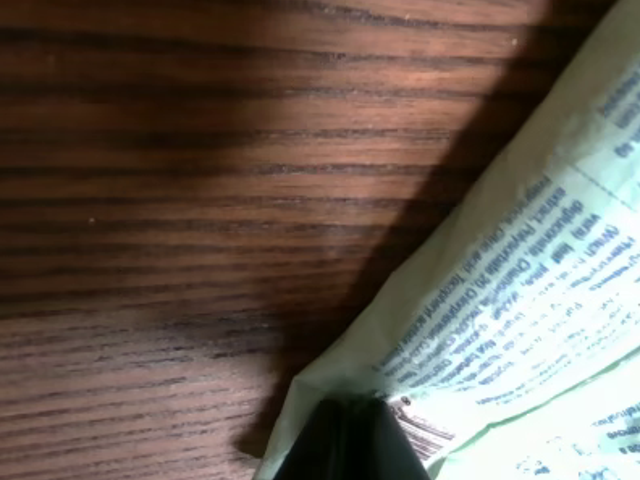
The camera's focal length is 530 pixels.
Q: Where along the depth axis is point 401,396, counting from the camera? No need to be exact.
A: About 9 centimetres.
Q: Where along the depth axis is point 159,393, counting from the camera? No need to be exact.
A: About 9 centimetres.
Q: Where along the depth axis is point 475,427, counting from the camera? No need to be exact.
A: About 9 centimetres.
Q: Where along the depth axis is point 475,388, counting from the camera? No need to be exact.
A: About 8 centimetres.
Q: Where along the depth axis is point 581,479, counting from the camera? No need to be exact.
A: About 9 centimetres.
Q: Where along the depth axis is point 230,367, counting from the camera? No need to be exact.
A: About 9 centimetres.
